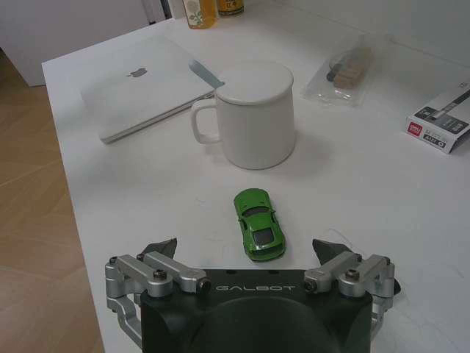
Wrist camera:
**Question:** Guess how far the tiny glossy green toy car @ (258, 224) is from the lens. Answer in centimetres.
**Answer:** Close to 26.7 centimetres.

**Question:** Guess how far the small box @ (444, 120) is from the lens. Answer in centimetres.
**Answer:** Close to 32.6 centimetres.

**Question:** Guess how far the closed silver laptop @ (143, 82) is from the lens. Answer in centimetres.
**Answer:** Close to 50.7 centimetres.

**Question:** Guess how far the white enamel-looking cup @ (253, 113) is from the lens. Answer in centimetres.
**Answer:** Close to 28.9 centimetres.

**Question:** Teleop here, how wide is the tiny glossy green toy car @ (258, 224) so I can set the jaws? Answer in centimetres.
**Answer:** Something like 3.6 centimetres.

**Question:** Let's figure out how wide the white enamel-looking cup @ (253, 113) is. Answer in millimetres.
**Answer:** 114 millimetres

